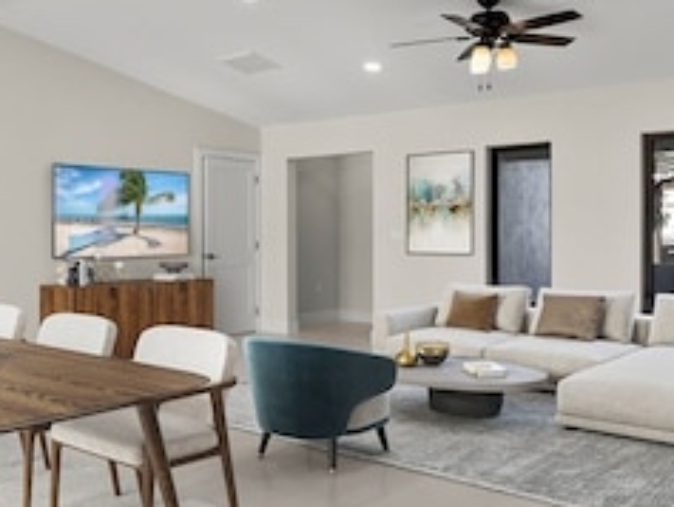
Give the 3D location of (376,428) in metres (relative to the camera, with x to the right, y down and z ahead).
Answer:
(0.19, 0.93, 4.50)

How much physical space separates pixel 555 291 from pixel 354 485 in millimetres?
3398

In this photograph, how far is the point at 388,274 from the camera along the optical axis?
28.6 feet

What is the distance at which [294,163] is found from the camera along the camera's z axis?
9522 mm

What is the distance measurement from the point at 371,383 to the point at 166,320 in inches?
160

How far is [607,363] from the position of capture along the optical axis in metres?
5.40

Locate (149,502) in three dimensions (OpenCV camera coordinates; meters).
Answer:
(-0.65, 0.84, 2.76)

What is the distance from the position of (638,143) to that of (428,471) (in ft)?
13.3

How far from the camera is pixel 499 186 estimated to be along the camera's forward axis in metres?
8.17

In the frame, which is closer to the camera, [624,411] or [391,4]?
[624,411]

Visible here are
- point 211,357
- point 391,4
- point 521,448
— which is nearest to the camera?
point 211,357

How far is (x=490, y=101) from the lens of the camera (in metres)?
7.79

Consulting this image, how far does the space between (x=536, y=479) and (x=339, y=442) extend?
108 centimetres

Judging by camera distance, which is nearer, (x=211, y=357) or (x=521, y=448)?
(x=211, y=357)

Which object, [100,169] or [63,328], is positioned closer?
[63,328]

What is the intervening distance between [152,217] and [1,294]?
1.77 metres

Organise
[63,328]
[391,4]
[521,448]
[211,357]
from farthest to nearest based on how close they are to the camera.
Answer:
[391,4], [521,448], [63,328], [211,357]

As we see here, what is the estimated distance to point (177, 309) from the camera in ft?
26.1

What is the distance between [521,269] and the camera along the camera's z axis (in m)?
8.26

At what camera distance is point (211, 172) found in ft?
28.7

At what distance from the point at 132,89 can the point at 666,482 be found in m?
5.81

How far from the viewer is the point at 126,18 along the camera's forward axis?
6.46 metres

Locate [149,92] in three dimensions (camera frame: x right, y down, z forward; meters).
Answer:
(-1.91, -1.61, 8.05)
